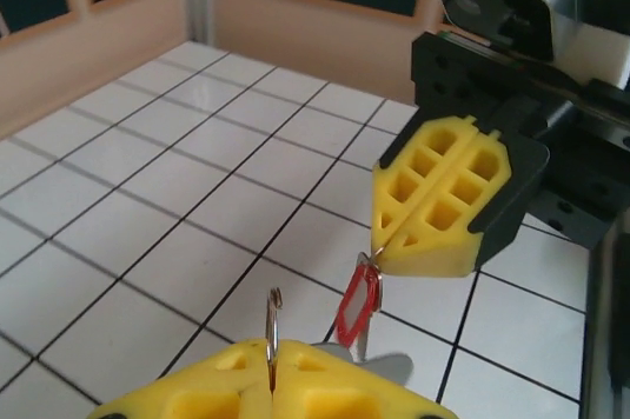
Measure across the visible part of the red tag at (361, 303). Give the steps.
Physical size ≈ 1.4 cm
Edges: (344, 296), (376, 309)
Size in pixels = sqrt((376 - 344)^2 + (309 - 296)^2) = 35 px
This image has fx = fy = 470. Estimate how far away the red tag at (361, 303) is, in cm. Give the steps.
Distance = focal length * physical size / size in pixels = 470 * 1.4 / 35 = 18.8 cm
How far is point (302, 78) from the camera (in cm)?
78.4
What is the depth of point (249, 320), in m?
0.42
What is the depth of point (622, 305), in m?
0.43
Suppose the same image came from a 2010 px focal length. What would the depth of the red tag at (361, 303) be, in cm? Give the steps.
Distance = focal length * physical size / size in pixels = 2010 * 1.4 / 35 = 80.4 cm
